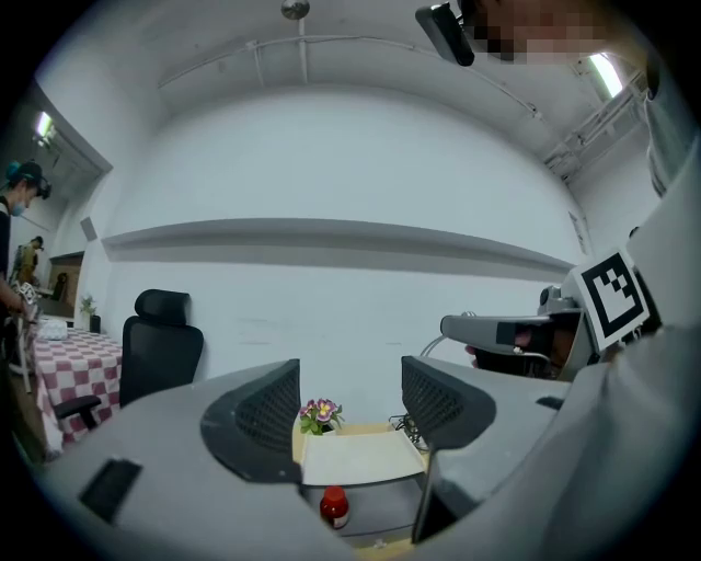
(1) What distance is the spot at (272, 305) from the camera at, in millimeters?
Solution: 704
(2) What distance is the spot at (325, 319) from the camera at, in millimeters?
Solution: 717
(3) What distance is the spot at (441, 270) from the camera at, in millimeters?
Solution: 832
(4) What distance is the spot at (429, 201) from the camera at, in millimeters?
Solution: 733
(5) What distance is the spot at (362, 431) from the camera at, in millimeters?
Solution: 436
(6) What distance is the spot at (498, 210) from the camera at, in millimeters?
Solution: 802
